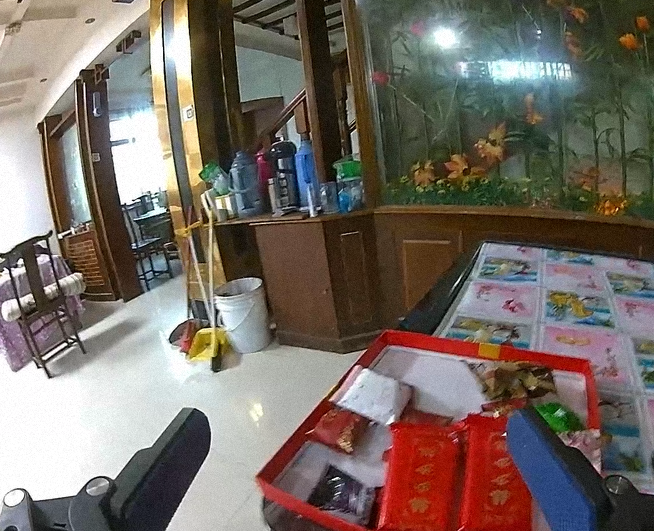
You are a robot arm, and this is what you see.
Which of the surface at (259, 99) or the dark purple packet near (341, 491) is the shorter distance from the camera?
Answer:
the dark purple packet near (341, 491)
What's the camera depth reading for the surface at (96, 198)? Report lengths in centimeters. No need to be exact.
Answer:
299 cm
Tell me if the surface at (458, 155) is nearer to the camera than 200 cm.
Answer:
yep
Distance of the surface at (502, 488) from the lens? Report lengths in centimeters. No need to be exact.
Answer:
19 cm
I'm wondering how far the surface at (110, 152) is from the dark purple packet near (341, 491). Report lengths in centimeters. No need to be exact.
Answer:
386 cm
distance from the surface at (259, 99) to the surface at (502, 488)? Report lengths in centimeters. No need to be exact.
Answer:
591 cm
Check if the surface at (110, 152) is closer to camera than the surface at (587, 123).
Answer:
nope
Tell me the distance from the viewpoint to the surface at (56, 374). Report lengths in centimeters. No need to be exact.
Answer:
198 cm
